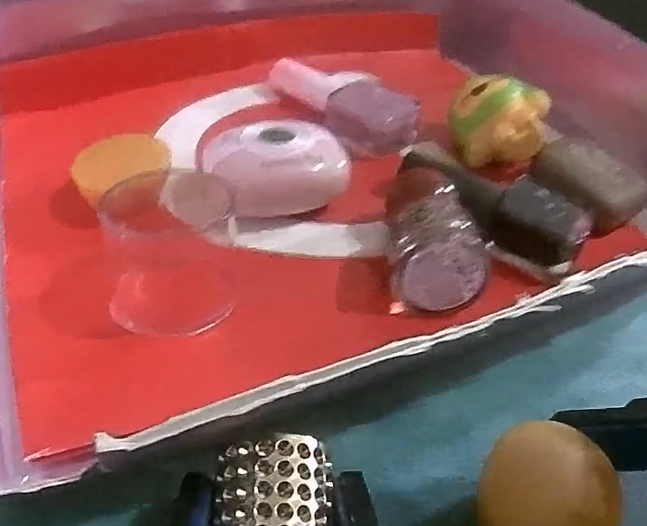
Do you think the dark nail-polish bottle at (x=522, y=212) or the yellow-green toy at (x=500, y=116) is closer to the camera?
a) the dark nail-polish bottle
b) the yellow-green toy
a) the dark nail-polish bottle
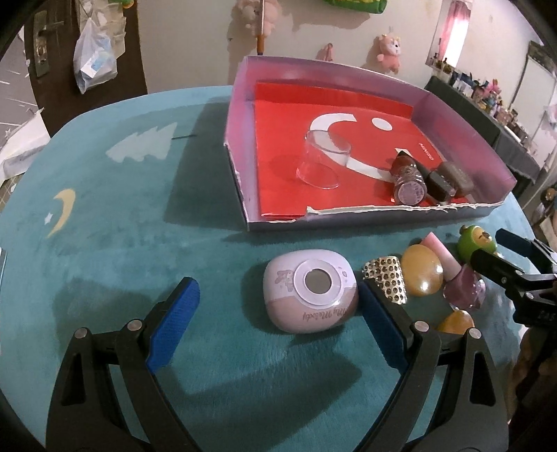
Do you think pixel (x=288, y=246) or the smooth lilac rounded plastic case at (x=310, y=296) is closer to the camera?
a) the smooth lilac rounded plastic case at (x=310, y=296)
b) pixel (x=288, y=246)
a) the smooth lilac rounded plastic case at (x=310, y=296)
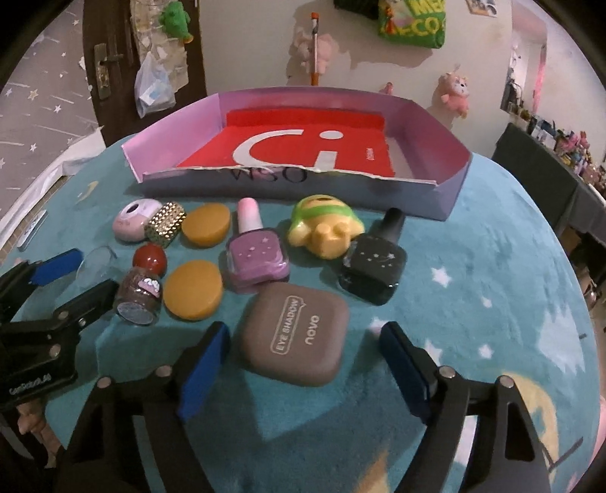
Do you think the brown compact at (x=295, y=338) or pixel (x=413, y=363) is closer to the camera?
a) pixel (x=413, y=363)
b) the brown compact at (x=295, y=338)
a) pixel (x=413, y=363)
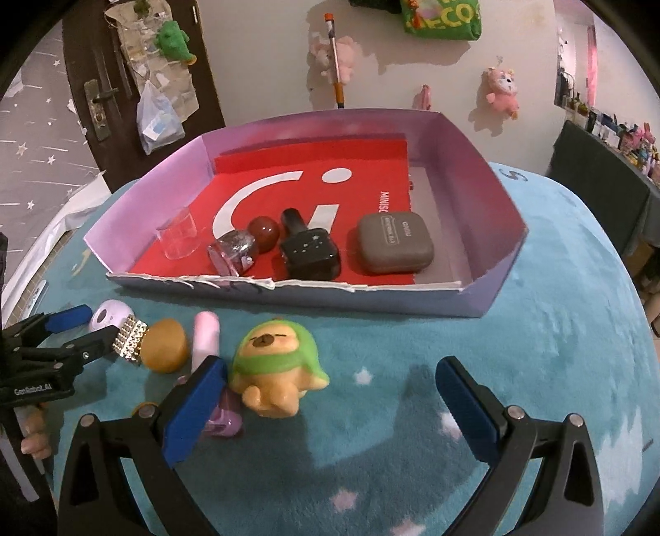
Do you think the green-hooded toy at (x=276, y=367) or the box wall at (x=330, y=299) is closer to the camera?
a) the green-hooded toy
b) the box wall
a) the green-hooded toy
